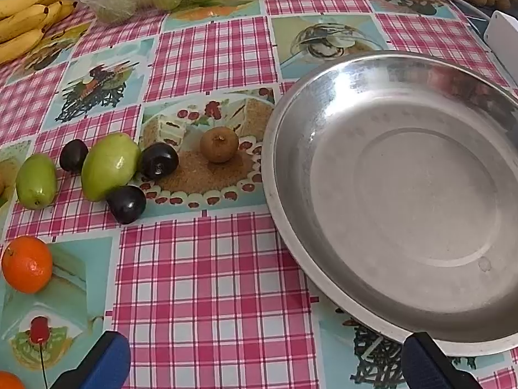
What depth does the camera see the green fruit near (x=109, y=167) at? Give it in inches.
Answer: 8.2
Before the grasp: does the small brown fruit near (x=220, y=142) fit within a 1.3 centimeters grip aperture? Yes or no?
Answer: No
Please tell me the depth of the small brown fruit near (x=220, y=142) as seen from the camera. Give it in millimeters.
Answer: 217
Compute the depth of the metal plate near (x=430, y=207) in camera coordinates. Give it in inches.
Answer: 8.1
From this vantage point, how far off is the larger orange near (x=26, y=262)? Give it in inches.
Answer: 7.2
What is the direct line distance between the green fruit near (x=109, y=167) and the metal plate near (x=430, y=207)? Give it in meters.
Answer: 0.215
